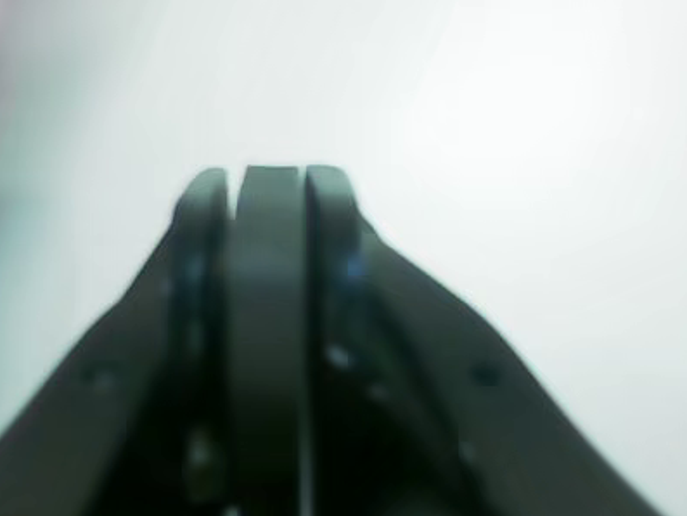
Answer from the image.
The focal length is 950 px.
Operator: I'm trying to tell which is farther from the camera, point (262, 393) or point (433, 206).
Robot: point (433, 206)
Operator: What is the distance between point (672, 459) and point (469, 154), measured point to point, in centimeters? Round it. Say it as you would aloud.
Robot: seven centimetres
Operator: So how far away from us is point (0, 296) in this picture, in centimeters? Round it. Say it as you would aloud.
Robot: twenty centimetres
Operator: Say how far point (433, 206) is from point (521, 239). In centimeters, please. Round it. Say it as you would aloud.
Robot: two centimetres
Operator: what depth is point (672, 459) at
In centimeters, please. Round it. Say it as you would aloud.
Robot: nineteen centimetres
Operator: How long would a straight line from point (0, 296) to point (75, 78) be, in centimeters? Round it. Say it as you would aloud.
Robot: five centimetres
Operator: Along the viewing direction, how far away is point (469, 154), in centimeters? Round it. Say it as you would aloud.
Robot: nineteen centimetres
